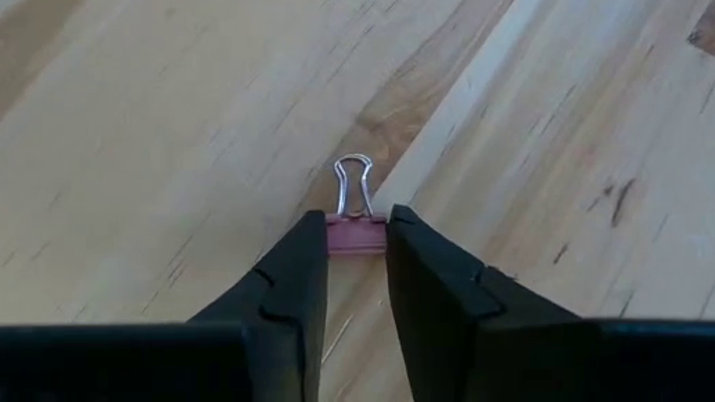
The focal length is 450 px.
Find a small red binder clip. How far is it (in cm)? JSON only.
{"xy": [355, 229], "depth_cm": 10.1}
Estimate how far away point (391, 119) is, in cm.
10.6
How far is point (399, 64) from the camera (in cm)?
10.9
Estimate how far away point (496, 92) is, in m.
0.106
